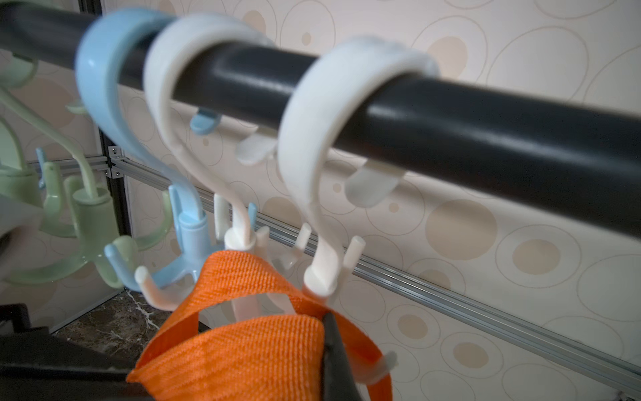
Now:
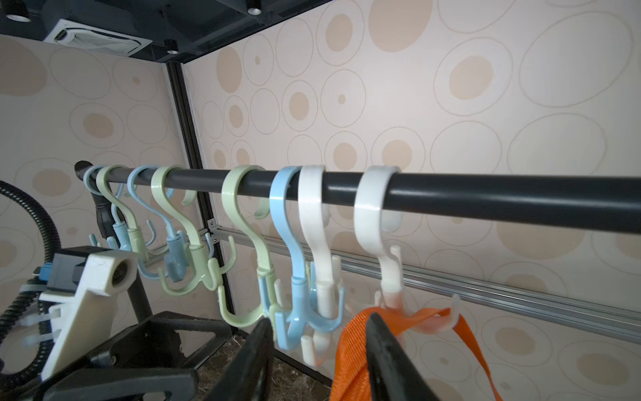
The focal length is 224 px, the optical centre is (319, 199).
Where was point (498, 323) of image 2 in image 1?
[403, 310]
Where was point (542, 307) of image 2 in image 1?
[442, 302]
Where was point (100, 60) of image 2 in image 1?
out of view
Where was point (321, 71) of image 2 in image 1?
out of view
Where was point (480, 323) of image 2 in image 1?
[388, 308]
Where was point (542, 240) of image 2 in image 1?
[460, 243]
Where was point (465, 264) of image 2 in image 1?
[389, 253]
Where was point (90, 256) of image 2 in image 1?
out of view
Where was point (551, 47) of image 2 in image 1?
[524, 53]
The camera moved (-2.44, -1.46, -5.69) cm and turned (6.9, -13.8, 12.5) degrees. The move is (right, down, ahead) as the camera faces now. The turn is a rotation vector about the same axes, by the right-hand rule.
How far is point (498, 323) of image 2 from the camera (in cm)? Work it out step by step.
In image 1: (403, 310)
Lens distortion: small, but non-square pixels can throw off triangulation
Depth ≈ 43.6 cm
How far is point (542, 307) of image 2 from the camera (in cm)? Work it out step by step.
In image 1: (442, 302)
Lens distortion: small, but non-square pixels can throw off triangulation
Depth ≈ 37.3 cm
